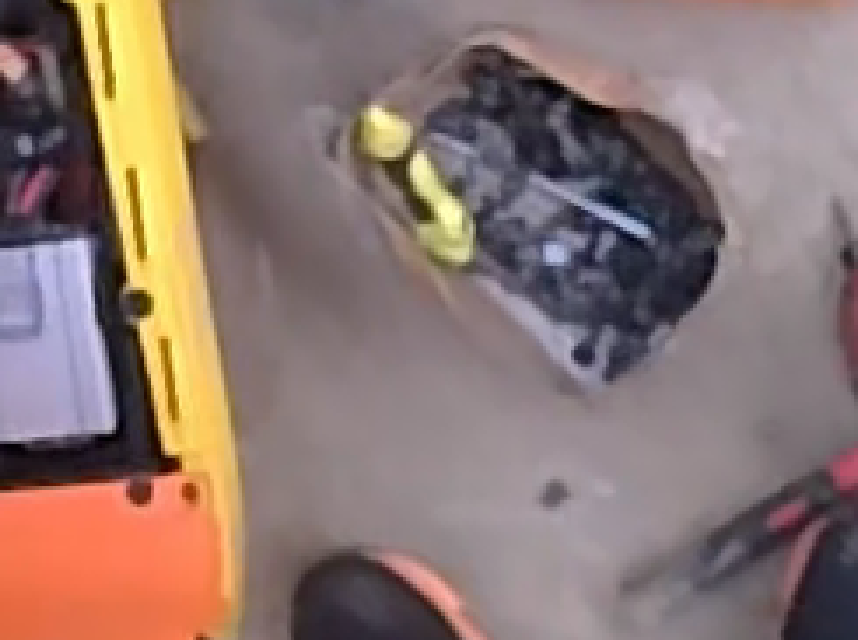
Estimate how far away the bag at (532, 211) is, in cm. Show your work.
Endpoints: (388, 84), (674, 333)
Actual span ≈ 21.1 cm
Span in pixels = sqrt((674 - 388)^2 + (333 - 84)^2) = 379 px
Focal length ≈ 2150 px
Depth = focal length * actual span / span in pixels = 2150 * 21.1 / 379 = 119.7 cm
